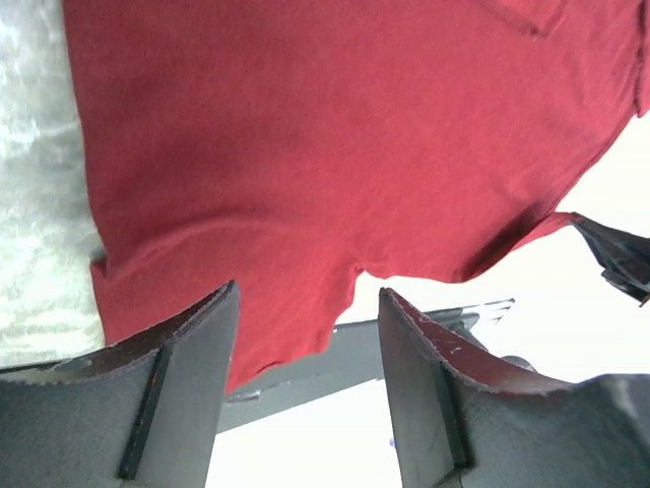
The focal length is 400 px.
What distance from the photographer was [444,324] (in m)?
0.58

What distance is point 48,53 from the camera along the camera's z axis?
0.12 meters

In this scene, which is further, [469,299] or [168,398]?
[469,299]

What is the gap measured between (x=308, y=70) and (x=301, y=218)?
0.09 meters

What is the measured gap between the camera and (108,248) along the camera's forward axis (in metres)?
0.17

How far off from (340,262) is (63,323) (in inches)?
7.09

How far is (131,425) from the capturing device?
6.8cm

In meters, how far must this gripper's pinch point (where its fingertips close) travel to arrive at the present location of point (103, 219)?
0.09

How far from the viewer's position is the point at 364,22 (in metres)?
0.18

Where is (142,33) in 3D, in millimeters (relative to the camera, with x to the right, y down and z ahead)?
(-62, -73, 134)

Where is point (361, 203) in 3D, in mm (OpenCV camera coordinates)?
(26, -29, 273)

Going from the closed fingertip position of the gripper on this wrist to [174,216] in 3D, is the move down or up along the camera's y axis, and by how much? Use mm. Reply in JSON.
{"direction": "up", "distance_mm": 32}

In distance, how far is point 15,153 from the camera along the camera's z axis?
135 millimetres

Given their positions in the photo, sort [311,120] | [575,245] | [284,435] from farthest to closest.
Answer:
[575,245], [284,435], [311,120]

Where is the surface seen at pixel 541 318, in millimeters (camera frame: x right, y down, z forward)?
(437, 144, 790)

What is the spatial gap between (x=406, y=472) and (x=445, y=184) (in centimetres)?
26.8

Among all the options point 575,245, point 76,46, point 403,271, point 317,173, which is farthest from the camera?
point 575,245

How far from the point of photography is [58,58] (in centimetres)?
12.6

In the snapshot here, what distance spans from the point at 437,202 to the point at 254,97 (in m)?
0.21

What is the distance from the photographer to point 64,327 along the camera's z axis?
19.3cm

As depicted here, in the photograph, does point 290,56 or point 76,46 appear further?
point 290,56

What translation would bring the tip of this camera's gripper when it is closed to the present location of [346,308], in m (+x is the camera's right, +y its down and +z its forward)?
(0.026, 0.036, 0.194)

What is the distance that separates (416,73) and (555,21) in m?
0.12

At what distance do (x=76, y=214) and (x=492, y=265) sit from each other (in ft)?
1.63

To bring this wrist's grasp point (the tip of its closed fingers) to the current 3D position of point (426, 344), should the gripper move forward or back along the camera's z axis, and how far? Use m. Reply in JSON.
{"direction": "back", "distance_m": 0.059}

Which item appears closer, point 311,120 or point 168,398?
point 168,398

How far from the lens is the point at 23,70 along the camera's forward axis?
12.3cm
